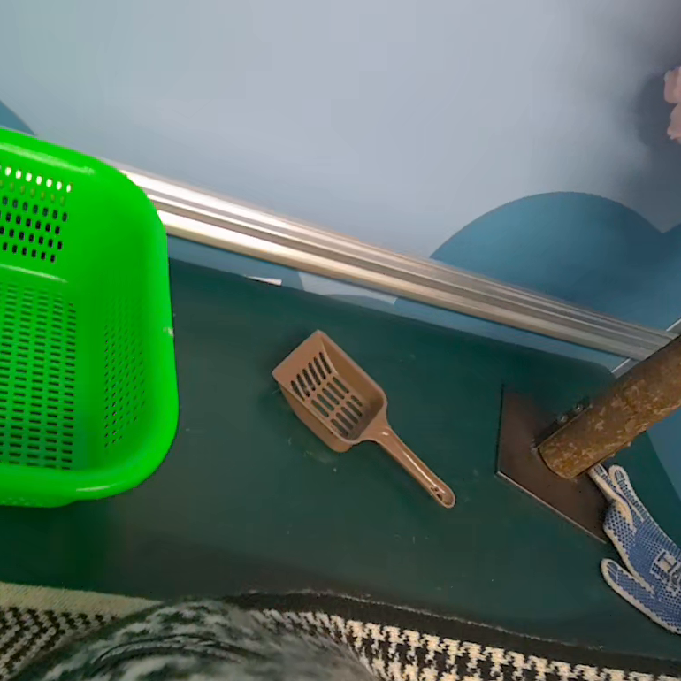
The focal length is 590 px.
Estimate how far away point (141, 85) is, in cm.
44.8
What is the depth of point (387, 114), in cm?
48.8
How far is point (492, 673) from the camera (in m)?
0.445
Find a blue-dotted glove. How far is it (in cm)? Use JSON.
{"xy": [660, 583], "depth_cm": 60.1}
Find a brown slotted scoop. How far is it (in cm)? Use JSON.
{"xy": [336, 399], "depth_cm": 53.2}
